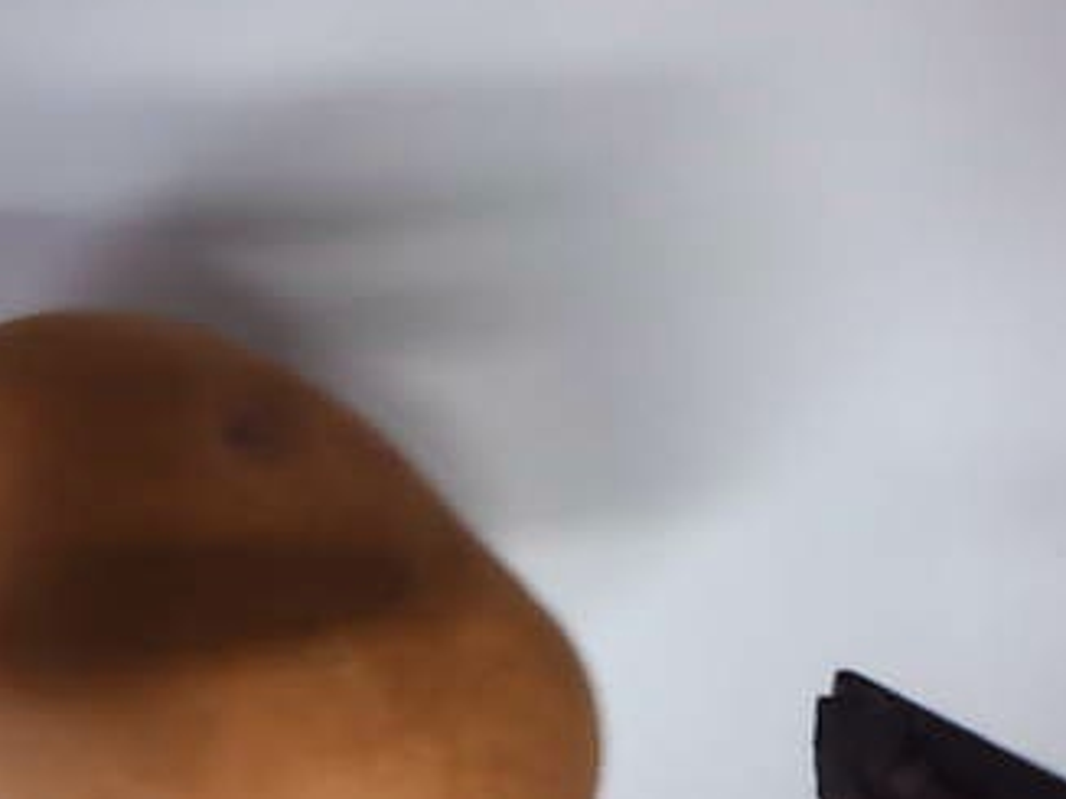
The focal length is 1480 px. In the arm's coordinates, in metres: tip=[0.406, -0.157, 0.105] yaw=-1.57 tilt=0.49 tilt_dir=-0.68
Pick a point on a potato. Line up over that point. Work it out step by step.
Potato: at (216, 657)
Going straight down, the gripper lands at: (285, 706)
Gap right in the image ≈ -0.006 m
Gap up in the image ≈ 0.005 m
Image right, in the arm's axes = (cos(yaw), sin(yaw)) = (cos(-1.57), sin(-1.57)) = (0.001, -1.000)
Image up, in the arm's axes = (-sin(yaw), cos(yaw)) = (1.000, 0.001)
Move = gap right × image right + gap up × image up = -0.006 × (0.001, -1.000) + 0.005 × (1.000, 0.001) = (0.005, 0.006) m
Goal = tip + move = (0.406, -0.157) + (0.005, 0.006) = (0.411, -0.151) m
Length of the move = √(0.005² + 0.006²) = 0.008 m
Lined up before the move (within 0.02 m)? 0.008 < 0.02, so yes
